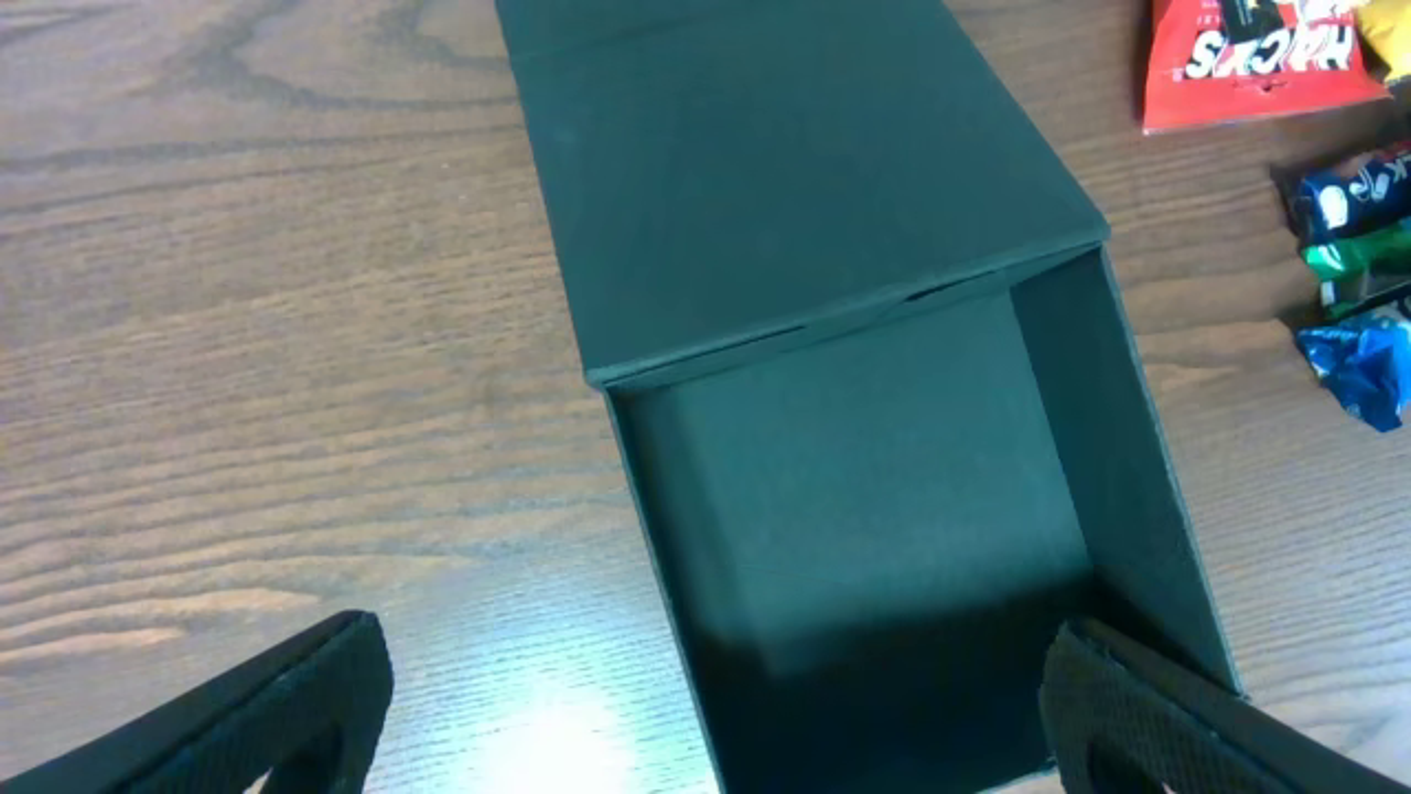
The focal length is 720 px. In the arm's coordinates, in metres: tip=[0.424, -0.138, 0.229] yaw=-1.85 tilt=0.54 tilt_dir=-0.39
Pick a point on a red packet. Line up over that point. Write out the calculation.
Red packet: pixel (1257, 58)
Where the gripper would land: (673, 510)
Gap right in the picture ≈ 0.271 m
Gap up in the picture ≈ 0.215 m
Picture right, in the arm's axes = (cos(yaw), sin(yaw)) = (cos(-1.85), sin(-1.85)) = (-0.276, -0.961)
Picture up, in the arm's axes = (-sin(yaw), cos(yaw)) = (0.961, -0.276)
Move = gap right × picture right + gap up × picture up = 0.271 × (-0.276, -0.961) + 0.215 × (0.961, -0.276) = (0.132, -0.320) m
New position = tip + move = (0.424, -0.138) + (0.132, -0.320) = (0.556, -0.458) m
Length of the move = √(0.132² + (-0.320)²) = 0.346 m
Lined up before moving (within 0.02 m)? 0.346 ≥ 0.02, so no
